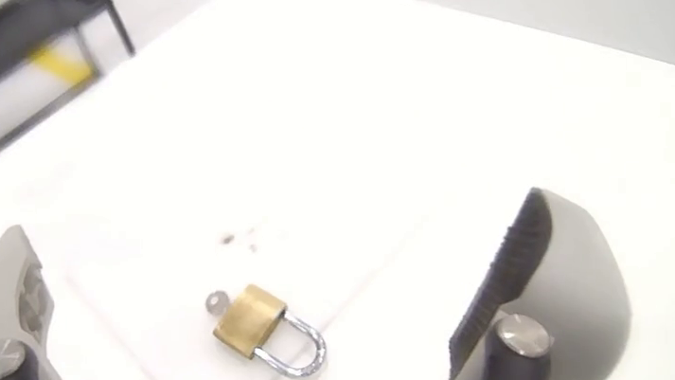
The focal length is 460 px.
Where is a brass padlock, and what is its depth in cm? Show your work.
Location: (250, 318)
Edge pixels: (210, 296), (321, 364)
Apparent size = √((321 - 210)² + (364 - 296)²) = 130 px
True size ≈ 9.6 cm
Depth = focal length × true size / apparent size = 460 × 9.6 / 130 = 34.0 cm
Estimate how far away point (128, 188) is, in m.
0.437
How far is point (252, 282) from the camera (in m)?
0.348
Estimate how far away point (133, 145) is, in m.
0.474
